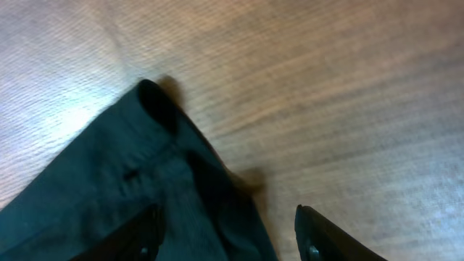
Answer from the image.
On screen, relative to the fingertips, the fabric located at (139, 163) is higher.
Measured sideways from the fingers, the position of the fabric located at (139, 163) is 5.3 cm left.
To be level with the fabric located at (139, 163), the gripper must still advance 4.4 cm.
